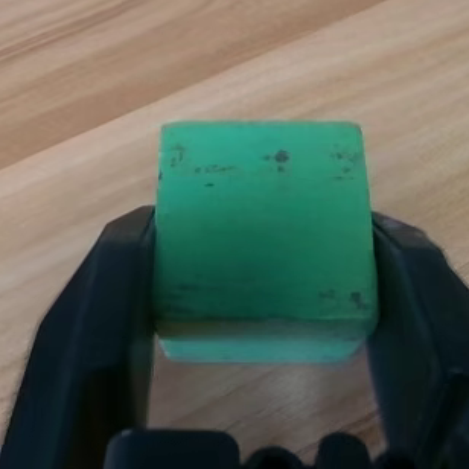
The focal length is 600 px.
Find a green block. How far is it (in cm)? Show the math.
Position in the image: (262, 238)
Opposite edges: (156, 241), (372, 241)
Apparent span = 372 - 156 = 216 px
Physical span ≈ 3.8 cm
Distance = focal length · physical span / apparent span = 600 · 3.8 / 216 = 10.6 cm
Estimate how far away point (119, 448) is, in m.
0.062
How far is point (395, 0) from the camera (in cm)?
18.5
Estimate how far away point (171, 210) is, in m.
0.109
